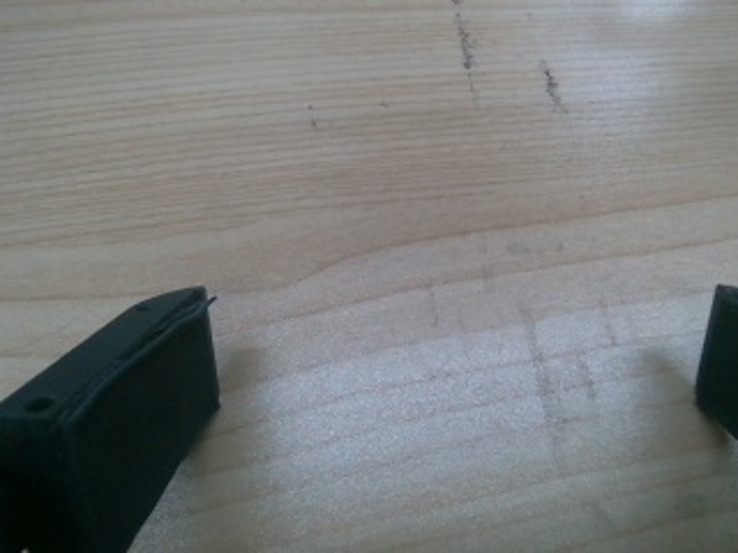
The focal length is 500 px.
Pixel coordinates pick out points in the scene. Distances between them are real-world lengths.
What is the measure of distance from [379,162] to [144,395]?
0.270ft

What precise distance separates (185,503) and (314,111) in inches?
3.91

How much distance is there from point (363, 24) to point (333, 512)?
0.133 metres

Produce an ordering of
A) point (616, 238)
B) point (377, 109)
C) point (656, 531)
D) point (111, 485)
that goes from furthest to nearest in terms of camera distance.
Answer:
point (377, 109)
point (616, 238)
point (656, 531)
point (111, 485)

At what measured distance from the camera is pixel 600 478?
9.4cm

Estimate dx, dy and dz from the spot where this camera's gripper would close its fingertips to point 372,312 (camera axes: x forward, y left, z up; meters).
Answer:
(0.000, 0.017, 0.000)

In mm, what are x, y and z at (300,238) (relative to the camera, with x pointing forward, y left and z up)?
(122, 16, 9)

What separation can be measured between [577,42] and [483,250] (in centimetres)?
7.6

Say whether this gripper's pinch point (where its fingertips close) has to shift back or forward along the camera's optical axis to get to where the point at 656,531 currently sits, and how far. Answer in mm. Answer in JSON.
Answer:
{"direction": "back", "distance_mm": 23}

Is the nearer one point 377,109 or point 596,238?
point 596,238

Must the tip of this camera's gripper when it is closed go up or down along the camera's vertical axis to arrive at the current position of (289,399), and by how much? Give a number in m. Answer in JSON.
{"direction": "down", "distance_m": 0.018}

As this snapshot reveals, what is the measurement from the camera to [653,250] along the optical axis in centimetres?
11.5

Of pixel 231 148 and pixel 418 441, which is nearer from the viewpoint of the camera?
pixel 418 441

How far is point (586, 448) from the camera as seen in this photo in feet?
0.318

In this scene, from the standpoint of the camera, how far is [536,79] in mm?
138

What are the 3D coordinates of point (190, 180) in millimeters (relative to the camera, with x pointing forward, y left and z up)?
(131, 45, 24)

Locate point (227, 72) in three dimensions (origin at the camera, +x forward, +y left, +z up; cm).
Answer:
(14.6, 4.0, 5.8)

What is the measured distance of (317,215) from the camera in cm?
12.4

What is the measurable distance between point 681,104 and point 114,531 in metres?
0.158

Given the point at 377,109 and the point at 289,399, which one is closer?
the point at 289,399

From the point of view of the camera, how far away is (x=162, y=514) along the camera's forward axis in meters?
0.097

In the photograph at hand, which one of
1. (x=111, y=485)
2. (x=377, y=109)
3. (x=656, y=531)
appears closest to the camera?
(x=111, y=485)

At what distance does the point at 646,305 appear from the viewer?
0.357 ft

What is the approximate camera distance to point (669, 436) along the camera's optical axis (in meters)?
0.097

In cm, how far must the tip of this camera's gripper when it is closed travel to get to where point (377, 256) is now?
2.1

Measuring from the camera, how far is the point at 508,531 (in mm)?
92

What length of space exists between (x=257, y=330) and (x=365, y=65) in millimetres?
82
